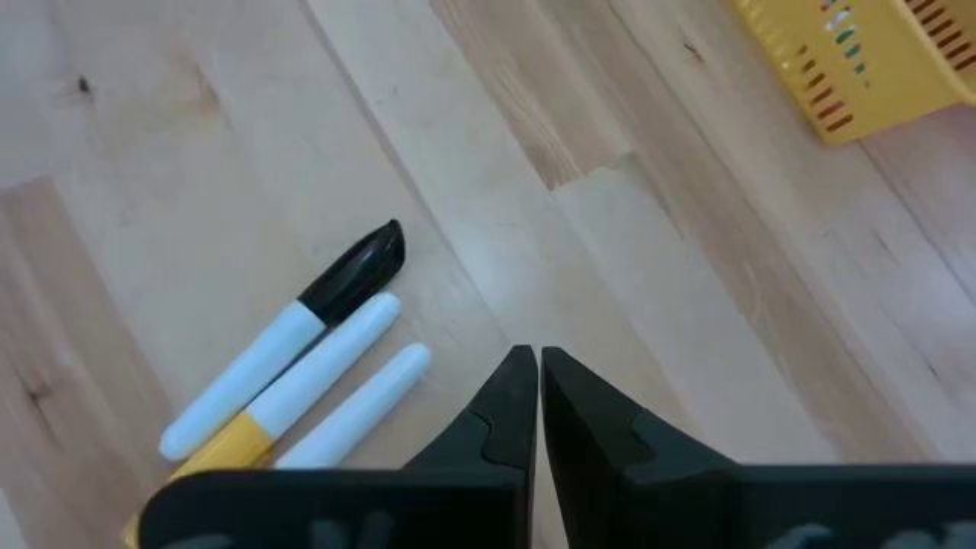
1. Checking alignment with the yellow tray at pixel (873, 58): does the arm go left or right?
The yellow tray at pixel (873, 58)? right.
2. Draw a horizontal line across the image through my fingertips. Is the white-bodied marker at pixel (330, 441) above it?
No.
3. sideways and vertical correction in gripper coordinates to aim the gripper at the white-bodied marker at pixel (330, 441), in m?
Go 0.054 metres left and 0.034 metres down.
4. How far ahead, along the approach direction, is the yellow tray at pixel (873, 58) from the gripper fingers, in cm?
Looks like 11.1 centimetres.
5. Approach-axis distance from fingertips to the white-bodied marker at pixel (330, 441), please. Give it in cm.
1.4 centimetres forward.
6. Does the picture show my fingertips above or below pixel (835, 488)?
The fingertips appear above pixel (835, 488) in the picture.
